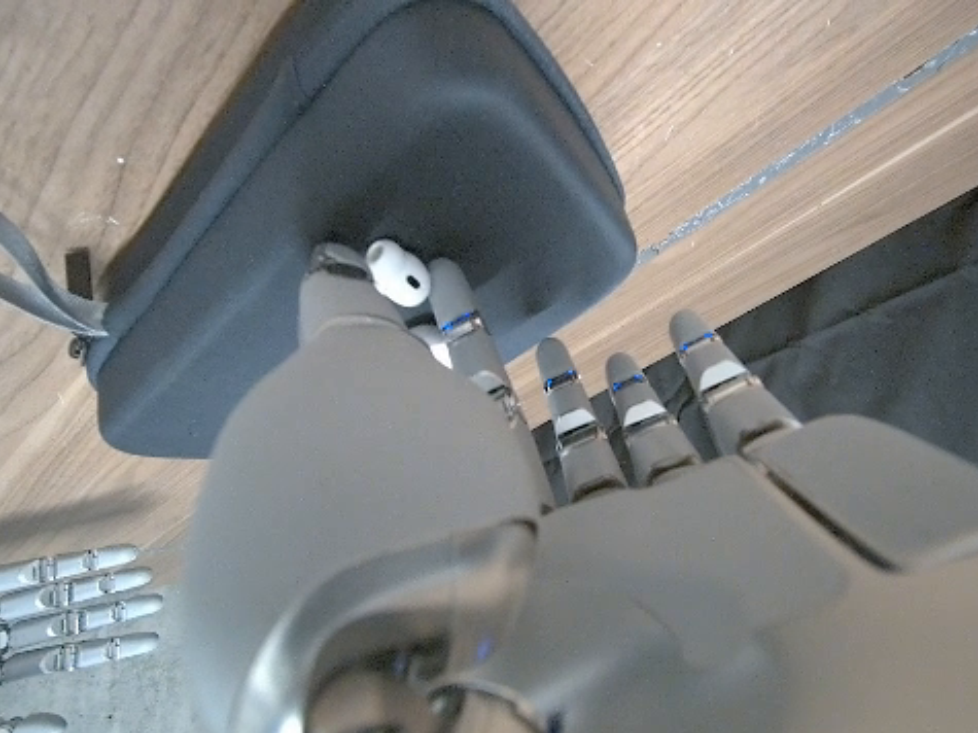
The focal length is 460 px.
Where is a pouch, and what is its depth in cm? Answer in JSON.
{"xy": [416, 143], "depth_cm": 12.0}
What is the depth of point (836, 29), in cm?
23.2
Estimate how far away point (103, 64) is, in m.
0.146
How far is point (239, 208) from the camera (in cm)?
14.4
